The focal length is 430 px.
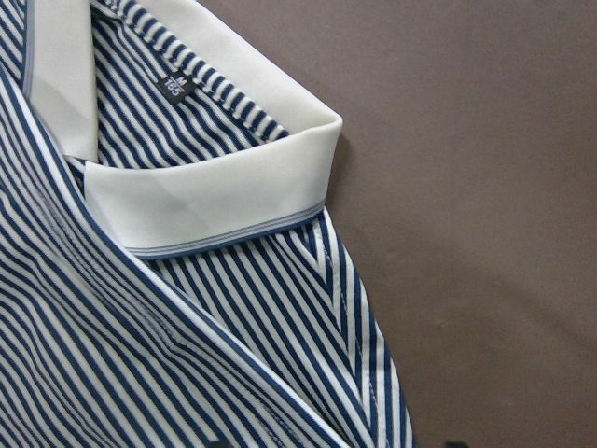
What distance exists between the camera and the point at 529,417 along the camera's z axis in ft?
0.58

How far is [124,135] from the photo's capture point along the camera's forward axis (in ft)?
0.70

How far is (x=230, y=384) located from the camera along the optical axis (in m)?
0.19

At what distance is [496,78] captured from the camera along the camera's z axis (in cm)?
18.7

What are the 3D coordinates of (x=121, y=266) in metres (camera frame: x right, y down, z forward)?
(-0.076, 0.019, 0.185)

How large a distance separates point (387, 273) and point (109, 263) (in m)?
0.12

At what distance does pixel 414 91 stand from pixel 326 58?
4.4cm

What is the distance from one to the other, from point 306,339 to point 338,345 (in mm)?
14

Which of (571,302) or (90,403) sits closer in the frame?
(571,302)

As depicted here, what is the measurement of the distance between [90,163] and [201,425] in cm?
13.4

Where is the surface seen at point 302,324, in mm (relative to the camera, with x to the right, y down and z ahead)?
(1, 45, 191)

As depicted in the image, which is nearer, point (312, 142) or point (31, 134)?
point (312, 142)

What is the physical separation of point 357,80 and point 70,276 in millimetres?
166

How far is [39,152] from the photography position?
0.20 m

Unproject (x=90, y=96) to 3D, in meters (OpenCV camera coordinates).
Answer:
(-0.105, -0.063, 0.215)

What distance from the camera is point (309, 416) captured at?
0.582 feet

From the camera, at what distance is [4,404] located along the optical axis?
21.5 cm

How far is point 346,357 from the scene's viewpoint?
0.19 meters

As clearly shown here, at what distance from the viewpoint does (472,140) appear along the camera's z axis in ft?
0.61

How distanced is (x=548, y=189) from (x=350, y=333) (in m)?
0.10

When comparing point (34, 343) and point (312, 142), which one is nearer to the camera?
point (312, 142)
